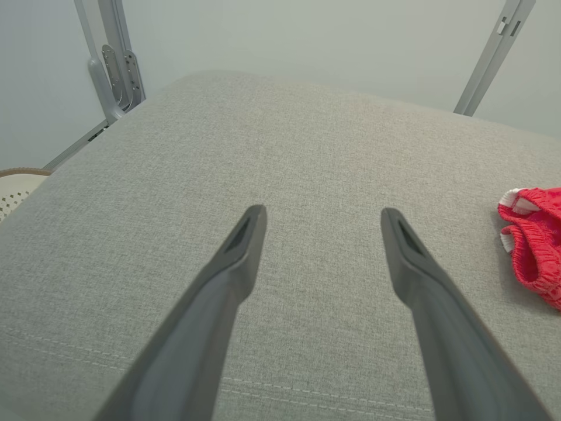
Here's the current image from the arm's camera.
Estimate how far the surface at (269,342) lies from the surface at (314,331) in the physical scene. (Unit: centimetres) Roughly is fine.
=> 3 centimetres
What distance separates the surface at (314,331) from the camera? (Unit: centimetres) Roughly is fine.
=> 20 centimetres
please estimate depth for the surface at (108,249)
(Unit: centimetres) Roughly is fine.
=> 23 centimetres
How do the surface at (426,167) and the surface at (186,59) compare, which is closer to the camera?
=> the surface at (426,167)
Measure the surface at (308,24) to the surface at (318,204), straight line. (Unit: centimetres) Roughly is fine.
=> 60 centimetres
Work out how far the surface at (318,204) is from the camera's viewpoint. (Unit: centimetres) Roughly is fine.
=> 27 centimetres
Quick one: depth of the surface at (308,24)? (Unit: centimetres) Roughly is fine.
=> 66 centimetres
